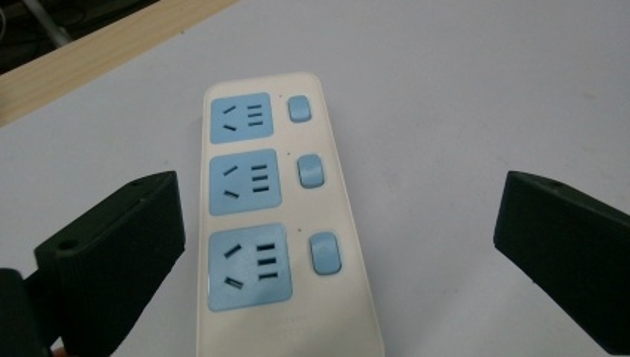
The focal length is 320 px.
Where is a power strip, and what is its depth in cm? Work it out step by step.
Pixel: (275, 216)
Edge pixels: (199, 214), (351, 214)
Size in the image = 351 - 199 = 152 px
True size ≈ 7.0 cm
Distance from the camera = focal length × true size / size in the image = 320 × 7.0 / 152 = 14.7 cm
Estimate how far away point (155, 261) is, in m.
0.078
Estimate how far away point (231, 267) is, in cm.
13.6
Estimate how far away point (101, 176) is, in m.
0.198
